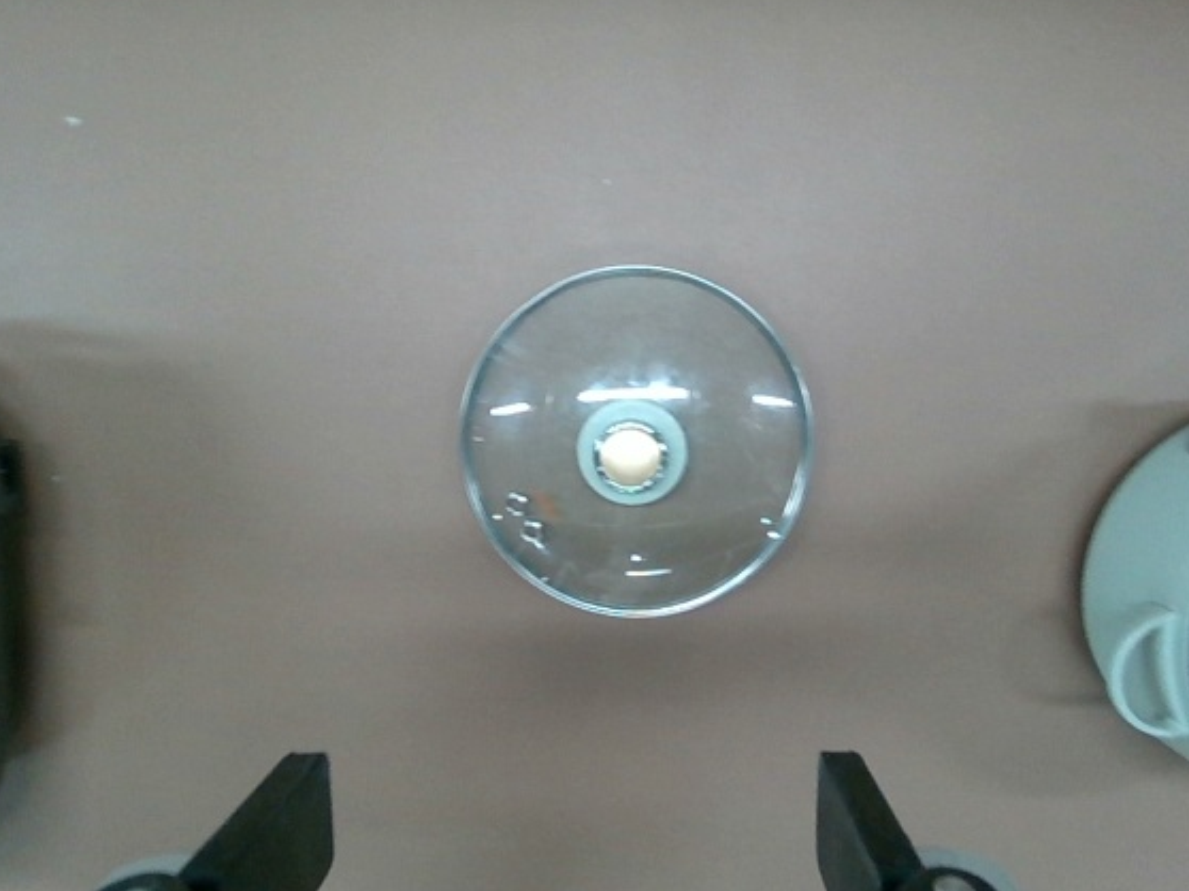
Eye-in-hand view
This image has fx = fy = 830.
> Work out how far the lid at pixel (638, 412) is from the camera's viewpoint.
About 562 mm.
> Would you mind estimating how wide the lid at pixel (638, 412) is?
Close to 240 mm.
